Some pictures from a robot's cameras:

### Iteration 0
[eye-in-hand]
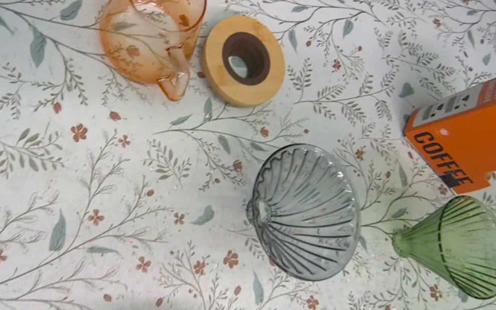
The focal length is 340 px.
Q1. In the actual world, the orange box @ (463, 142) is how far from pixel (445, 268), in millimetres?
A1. 164


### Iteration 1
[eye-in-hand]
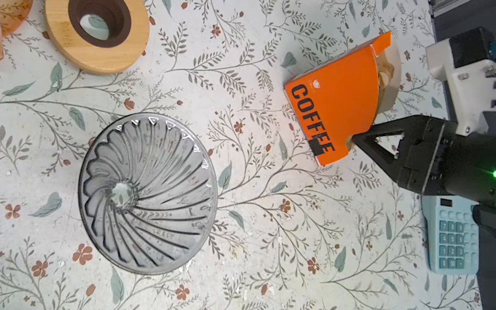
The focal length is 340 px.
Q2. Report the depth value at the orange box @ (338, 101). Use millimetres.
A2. 427


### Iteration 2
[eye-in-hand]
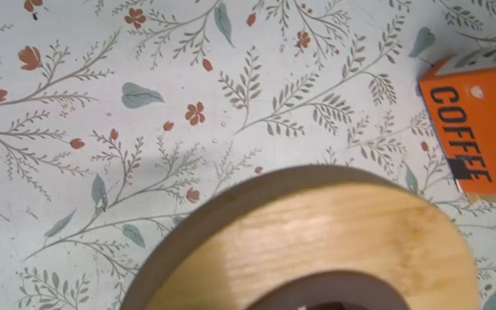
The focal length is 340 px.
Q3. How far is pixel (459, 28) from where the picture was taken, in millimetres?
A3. 359

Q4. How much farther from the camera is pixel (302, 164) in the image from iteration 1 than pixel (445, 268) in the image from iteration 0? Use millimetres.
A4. 73

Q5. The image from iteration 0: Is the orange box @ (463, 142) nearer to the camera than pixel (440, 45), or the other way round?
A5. orange box @ (463, 142)

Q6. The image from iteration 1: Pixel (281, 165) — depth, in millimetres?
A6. 441

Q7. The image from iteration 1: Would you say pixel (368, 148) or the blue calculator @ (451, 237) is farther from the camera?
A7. blue calculator @ (451, 237)

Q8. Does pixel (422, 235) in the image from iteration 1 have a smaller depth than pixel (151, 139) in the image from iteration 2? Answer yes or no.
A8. no

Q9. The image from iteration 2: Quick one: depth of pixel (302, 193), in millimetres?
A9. 76

